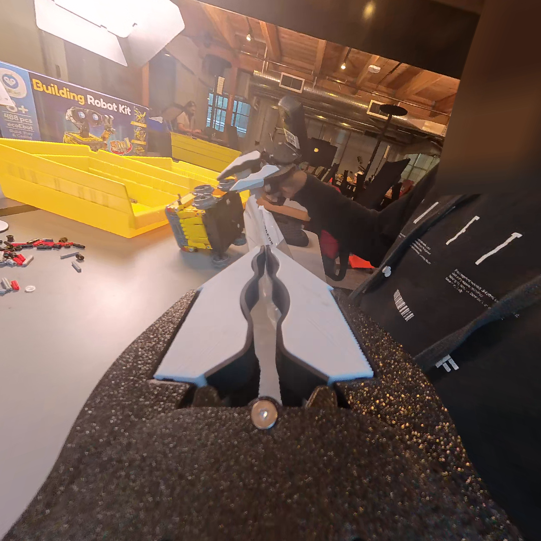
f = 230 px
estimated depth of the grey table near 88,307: 26.4 centimetres.
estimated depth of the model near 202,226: 39.5 centimetres.
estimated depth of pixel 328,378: 6.4 centimetres.
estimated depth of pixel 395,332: 25.6 centimetres.
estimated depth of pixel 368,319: 8.3 centimetres.
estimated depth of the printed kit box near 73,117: 53.8 centimetres.
